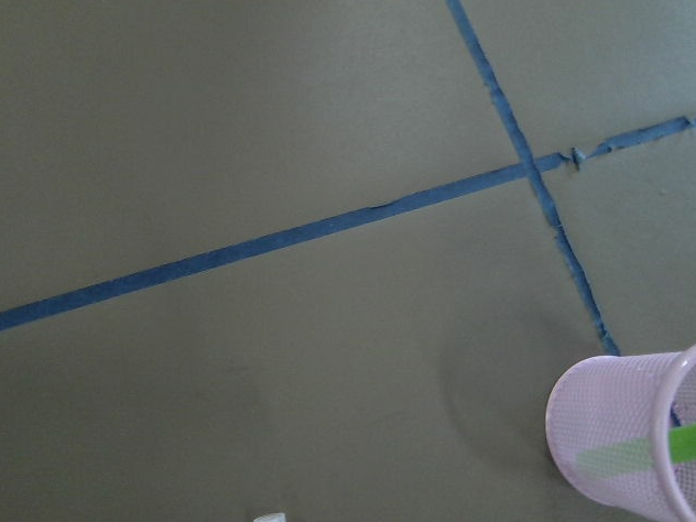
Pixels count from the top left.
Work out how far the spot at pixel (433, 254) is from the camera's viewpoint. The spot at pixel (433, 254) sits about 12.0 in away.
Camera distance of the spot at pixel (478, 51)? It's roughly 13.5 in from the lens.
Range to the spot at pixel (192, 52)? It's roughly 12.7 in from the lens.
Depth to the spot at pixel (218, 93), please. I'd estimate 12.5 in.
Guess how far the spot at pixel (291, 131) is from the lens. The spot at pixel (291, 131) sits about 12.5 in away.
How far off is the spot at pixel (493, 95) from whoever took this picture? It's roughly 13.3 in from the lens.
